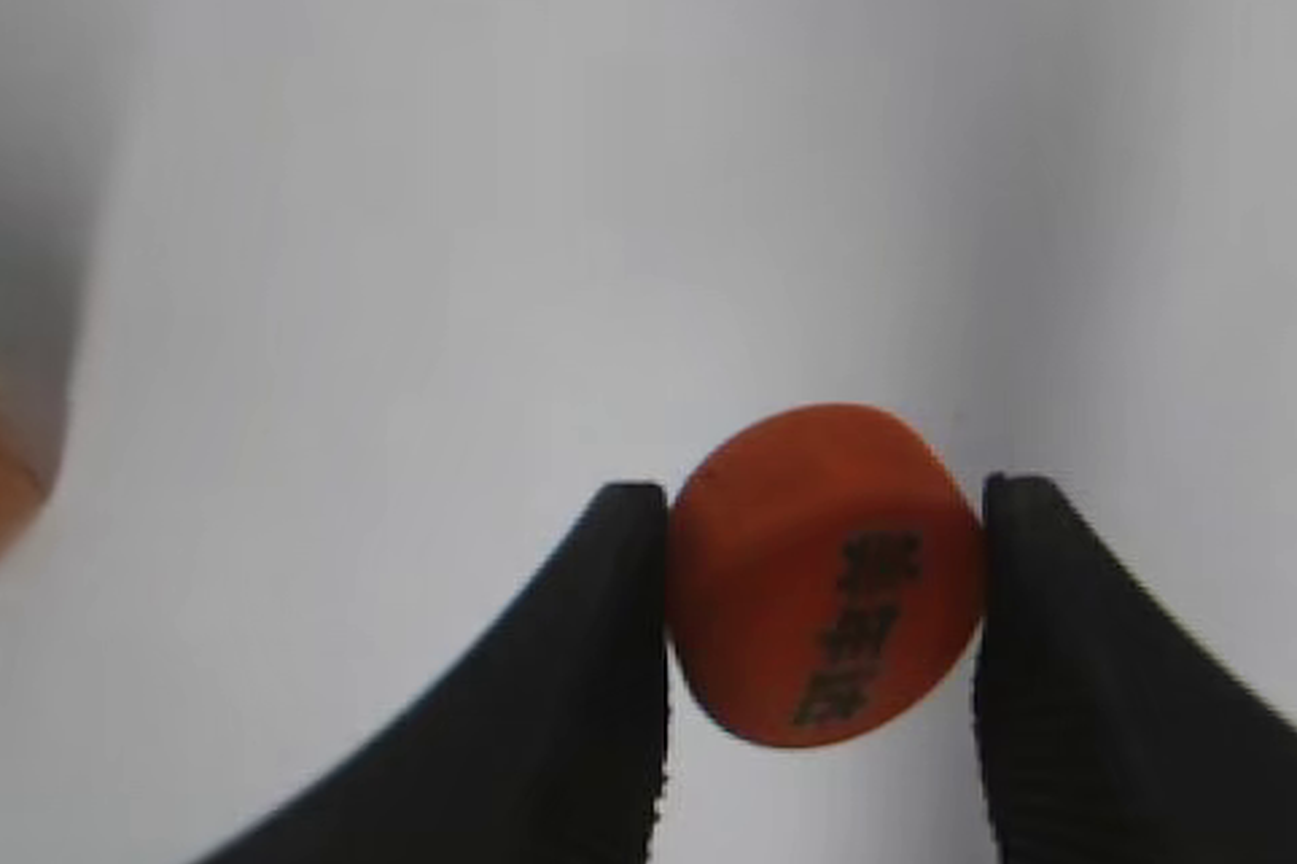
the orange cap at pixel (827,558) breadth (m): 0.027
